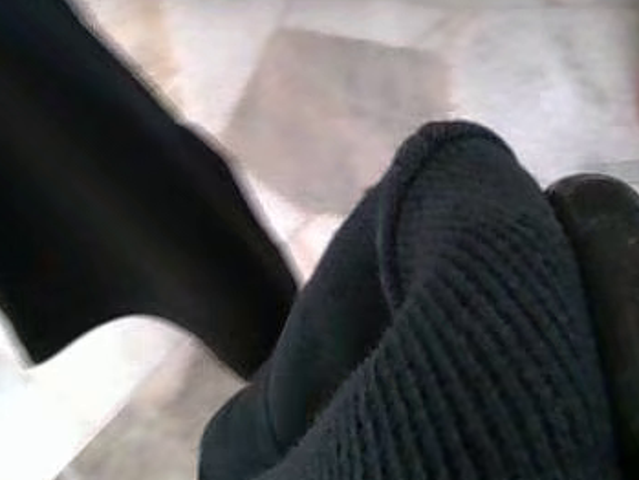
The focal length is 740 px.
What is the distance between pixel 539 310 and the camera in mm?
59

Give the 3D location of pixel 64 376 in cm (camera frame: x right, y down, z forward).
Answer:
(-25.2, 13.6, 79.5)

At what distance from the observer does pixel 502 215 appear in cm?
6.6

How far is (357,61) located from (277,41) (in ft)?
0.361

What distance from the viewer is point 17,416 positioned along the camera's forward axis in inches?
30.90

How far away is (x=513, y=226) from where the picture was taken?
6.5cm

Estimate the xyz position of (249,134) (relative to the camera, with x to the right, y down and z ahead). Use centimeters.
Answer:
(-8.1, -12.6, 89.8)

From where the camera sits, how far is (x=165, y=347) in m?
0.792

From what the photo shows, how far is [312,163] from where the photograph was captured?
0.868 metres

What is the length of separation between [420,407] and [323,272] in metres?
0.049

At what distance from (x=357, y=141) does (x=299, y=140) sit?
2.75 inches

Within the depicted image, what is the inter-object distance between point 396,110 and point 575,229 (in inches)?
32.60

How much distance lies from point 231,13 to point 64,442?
1.814 ft

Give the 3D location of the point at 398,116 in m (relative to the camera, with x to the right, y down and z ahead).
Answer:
(0.095, -0.148, 0.876)

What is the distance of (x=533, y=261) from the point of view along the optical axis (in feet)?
0.204

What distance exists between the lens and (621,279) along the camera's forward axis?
0.063 meters

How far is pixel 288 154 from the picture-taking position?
0.878 metres

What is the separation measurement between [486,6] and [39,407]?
690 mm
